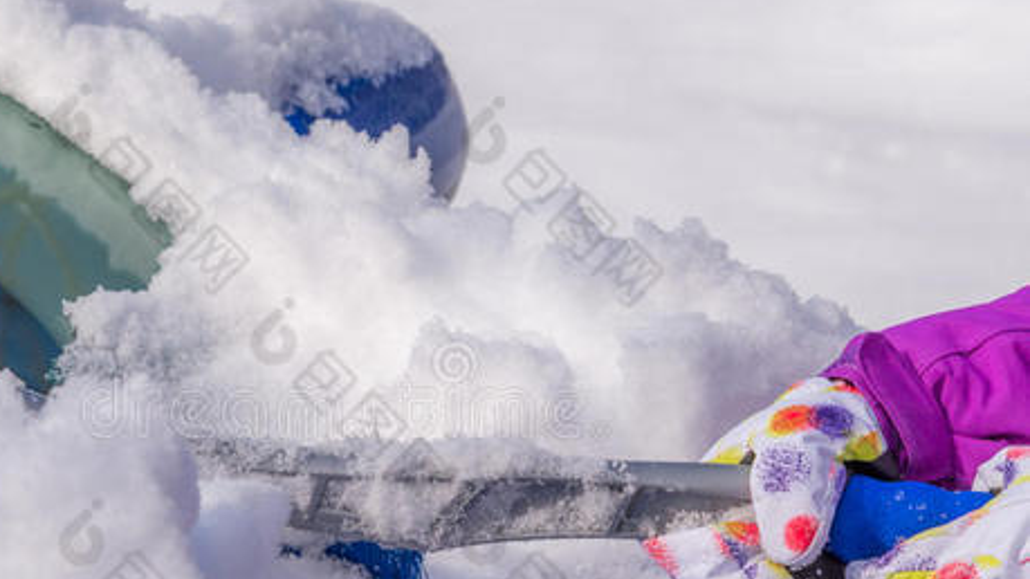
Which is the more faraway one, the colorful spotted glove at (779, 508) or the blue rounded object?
The blue rounded object
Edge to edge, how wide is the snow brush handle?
Roughly 32 millimetres
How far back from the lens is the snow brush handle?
Roughly 1004 millimetres
